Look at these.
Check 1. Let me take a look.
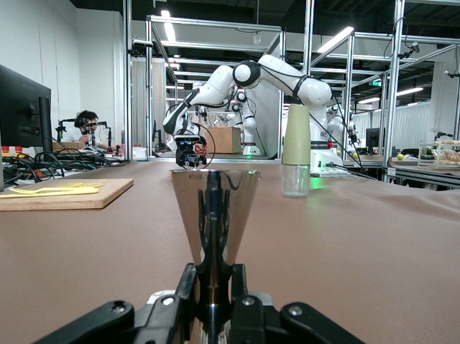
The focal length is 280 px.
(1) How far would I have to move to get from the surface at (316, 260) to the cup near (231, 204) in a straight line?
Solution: 24.0 centimeters
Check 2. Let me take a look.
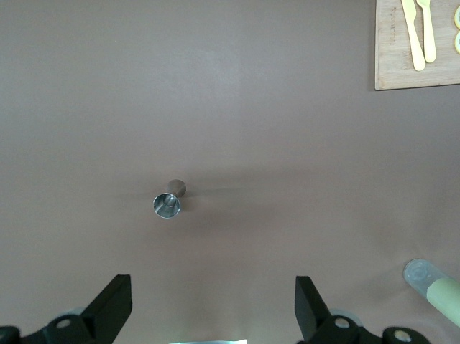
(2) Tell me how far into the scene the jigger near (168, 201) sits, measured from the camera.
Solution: 51.5 centimeters
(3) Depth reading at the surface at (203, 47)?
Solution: 54.6 centimeters
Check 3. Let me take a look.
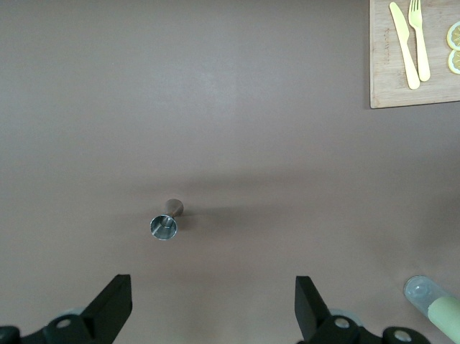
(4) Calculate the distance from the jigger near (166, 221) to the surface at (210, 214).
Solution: 12.7 centimeters
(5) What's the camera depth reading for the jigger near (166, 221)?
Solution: 51.2 centimeters
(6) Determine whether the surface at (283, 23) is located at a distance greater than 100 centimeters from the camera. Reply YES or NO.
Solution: NO
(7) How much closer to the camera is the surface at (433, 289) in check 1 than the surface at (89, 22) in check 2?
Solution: 27.0 centimeters
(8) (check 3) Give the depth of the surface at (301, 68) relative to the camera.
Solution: 56.3 centimeters
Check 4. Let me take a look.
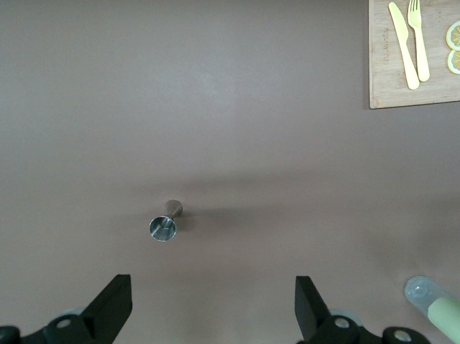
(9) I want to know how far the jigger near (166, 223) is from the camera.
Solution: 51.2 centimeters
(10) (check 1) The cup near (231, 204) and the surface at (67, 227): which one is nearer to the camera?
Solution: The cup near (231, 204)
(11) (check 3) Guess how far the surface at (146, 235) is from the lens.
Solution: 61.7 centimeters
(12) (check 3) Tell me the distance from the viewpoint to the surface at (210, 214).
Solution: 61.5 centimeters
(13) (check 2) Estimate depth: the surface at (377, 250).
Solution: 66.9 centimeters
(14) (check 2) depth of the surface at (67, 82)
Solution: 54.7 centimeters
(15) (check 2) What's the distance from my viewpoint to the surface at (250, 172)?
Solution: 60.9 centimeters
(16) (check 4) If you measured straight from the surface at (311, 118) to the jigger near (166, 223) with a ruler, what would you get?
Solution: 36.1 centimeters
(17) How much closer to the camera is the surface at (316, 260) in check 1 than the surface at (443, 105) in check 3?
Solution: 27.2 centimeters
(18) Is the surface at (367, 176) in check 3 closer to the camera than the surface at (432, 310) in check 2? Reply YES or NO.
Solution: YES
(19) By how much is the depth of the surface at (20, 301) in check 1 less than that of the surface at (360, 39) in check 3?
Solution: 33.2 centimeters
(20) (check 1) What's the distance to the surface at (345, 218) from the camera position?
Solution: 51.4 centimeters
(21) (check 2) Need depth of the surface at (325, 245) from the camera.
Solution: 65.9 centimeters
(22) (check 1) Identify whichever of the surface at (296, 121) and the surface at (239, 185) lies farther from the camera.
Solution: The surface at (296, 121)
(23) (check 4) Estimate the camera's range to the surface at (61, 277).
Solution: 62.5 centimeters
